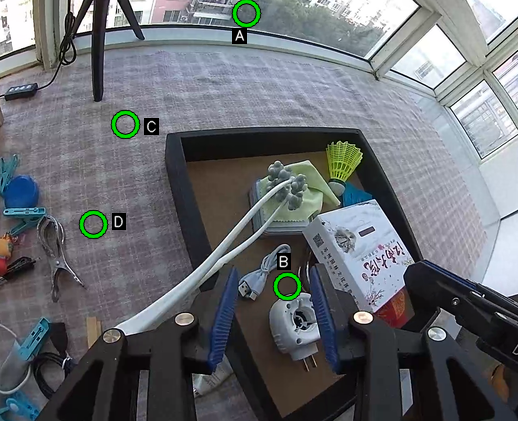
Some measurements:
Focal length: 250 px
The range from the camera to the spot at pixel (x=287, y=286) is 277 mm.
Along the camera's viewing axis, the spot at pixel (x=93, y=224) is 221 mm out.
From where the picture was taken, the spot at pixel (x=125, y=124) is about 278 mm away.
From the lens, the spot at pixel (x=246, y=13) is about 395 mm away.
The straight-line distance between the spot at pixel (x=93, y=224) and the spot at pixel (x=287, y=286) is 226 mm.
